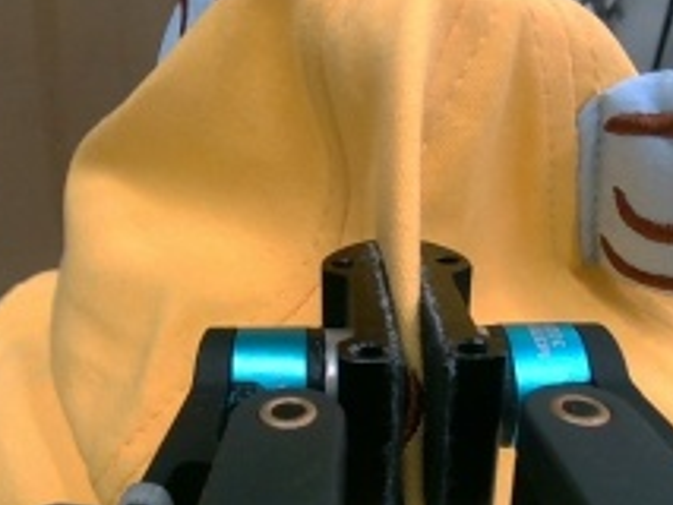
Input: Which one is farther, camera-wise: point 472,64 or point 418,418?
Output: point 472,64
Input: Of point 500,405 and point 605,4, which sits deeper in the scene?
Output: point 605,4
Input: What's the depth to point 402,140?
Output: approx. 0.112m
